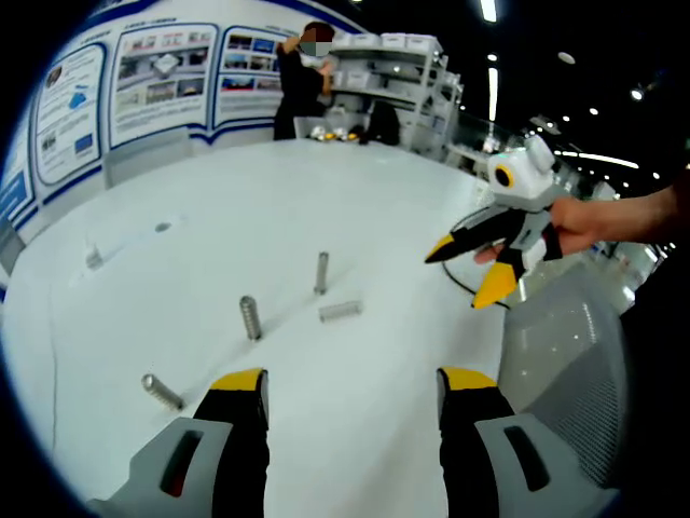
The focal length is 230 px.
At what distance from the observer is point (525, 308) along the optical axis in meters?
0.287

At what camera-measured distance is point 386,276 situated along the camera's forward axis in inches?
13.38

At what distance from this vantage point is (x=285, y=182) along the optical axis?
0.582m

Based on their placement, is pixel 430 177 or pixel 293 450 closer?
pixel 293 450

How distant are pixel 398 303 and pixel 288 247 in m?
0.190

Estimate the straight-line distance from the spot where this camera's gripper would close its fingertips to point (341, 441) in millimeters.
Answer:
103

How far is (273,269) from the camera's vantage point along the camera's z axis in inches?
12.27

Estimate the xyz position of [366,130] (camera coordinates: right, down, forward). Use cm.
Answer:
(19.3, -153.1, 229.5)

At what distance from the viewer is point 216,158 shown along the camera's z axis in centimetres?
75.0

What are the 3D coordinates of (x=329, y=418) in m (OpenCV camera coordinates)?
(-0.018, 0.138, 0.171)

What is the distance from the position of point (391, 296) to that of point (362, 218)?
0.732ft

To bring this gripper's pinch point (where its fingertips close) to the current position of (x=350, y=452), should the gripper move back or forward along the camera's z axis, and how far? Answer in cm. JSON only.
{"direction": "forward", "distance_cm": 3.2}

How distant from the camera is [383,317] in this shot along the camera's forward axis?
27.7 centimetres

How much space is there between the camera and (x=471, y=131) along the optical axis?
4390mm

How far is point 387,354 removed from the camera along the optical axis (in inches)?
9.30

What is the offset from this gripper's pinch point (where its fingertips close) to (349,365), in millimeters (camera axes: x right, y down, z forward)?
(-3, 45, 103)

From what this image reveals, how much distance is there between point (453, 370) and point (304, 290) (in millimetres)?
225

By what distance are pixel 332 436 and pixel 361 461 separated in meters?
0.035

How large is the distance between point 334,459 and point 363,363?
10.6cm

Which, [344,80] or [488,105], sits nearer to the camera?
[344,80]

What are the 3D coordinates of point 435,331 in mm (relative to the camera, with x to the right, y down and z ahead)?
(110, 86, 270)

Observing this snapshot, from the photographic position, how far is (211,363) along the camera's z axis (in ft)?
0.611

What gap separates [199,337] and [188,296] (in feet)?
0.227

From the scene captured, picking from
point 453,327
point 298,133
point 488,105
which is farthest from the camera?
point 488,105

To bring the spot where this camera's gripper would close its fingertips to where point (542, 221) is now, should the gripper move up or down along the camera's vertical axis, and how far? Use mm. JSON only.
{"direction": "up", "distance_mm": 101}

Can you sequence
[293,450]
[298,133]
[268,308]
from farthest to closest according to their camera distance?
[298,133] → [268,308] → [293,450]

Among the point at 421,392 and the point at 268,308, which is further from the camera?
the point at 268,308
